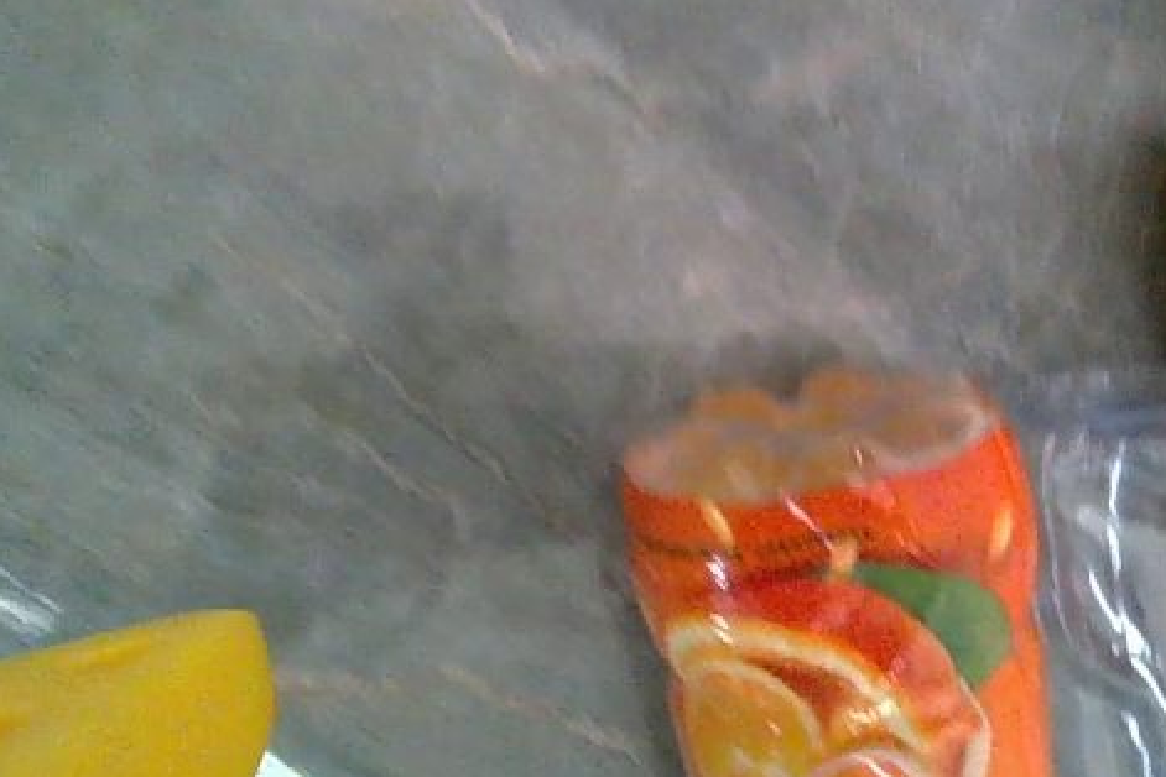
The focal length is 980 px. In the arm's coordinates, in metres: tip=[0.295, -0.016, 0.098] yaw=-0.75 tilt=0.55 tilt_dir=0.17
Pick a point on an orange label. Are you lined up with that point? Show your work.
Orange label: at (845, 629)
Going straight down, the gripper lands at: (627, 508)
Error right in the image ≈ 0.025 m
Error up in the image ≈ -0.014 m
Image right, in the arm's axes = (cos(yaw), sin(yaw)) = (cos(-0.75), sin(-0.75)) = (0.732, -0.682)
Image up, in the arm's axes = (-sin(yaw), cos(yaw)) = (0.682, 0.732)
Move = error right × image right + error up × image up = 0.025 × (0.732, -0.682) + (-0.014) × (0.682, 0.732) = (0.009, -0.027) m
Goal = tip + move = (0.295, -0.016) + (0.009, -0.027) = (0.304, -0.043) m
Length of the move = √(0.009² + (-0.027)²) = 0.028 m
Lined up (within 0.02 m)? 0.028 ≥ 0.02, so no
